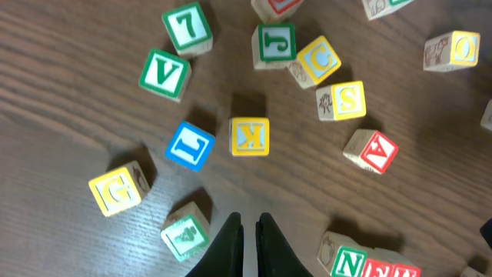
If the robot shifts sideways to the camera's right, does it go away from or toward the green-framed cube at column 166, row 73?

away from

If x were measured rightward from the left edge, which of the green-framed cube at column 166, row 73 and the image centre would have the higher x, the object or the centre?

the centre

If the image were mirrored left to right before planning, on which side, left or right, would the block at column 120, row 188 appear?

right

